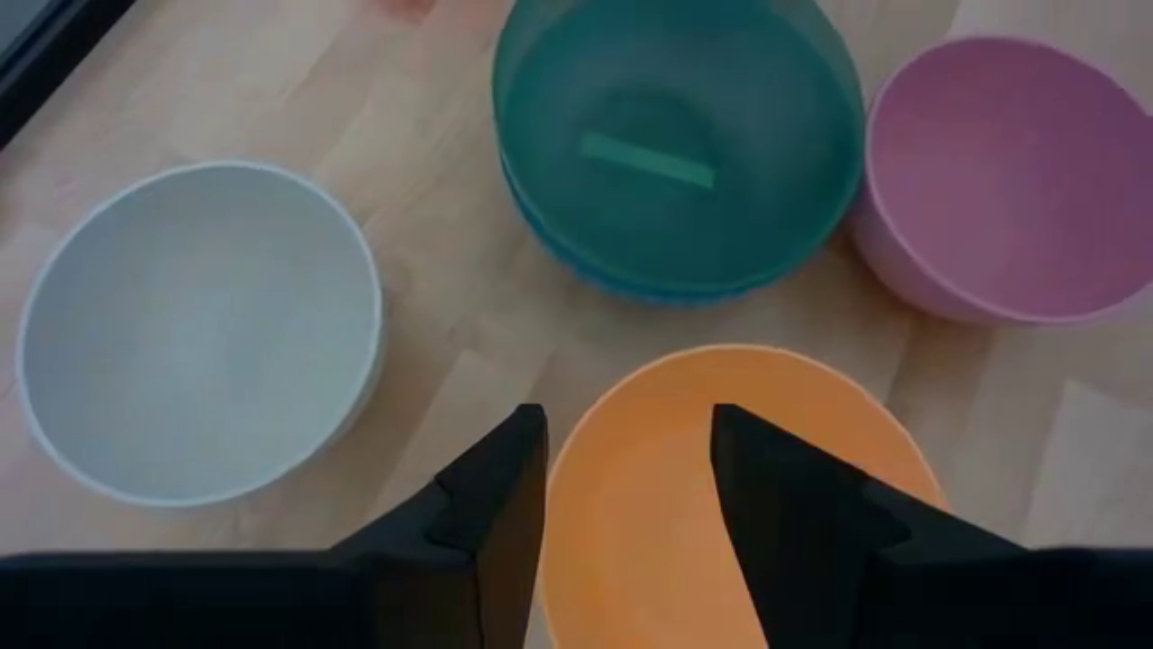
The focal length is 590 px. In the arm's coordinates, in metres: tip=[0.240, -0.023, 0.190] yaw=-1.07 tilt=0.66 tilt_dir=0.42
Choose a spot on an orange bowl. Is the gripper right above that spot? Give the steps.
Orange bowl: at (635, 496)
Where the gripper would land: (583, 481)
Gap right in the picture ≈ 0.028 m
Gap up in the picture ≈ -0.005 m
Picture right, in the arm's axes = (cos(yaw), sin(yaw)) = (cos(-1.07), sin(-1.07)) = (0.480, -0.877)
Picture up, in the arm's axes = (-sin(yaw), cos(yaw)) = (0.877, 0.480)
Move = gap right × picture right + gap up × picture up = 0.028 × (0.480, -0.877) + (-0.005) × (0.877, 0.480) = (0.009, -0.027) m
Target = tip + move = (0.240, -0.023) + (0.009, -0.027) = (0.249, -0.050) m
Length of the move = √(0.009² + (-0.027)²) = 0.028 m
Lined up (within 0.02 m)? 0.028 ≥ 0.02, so no
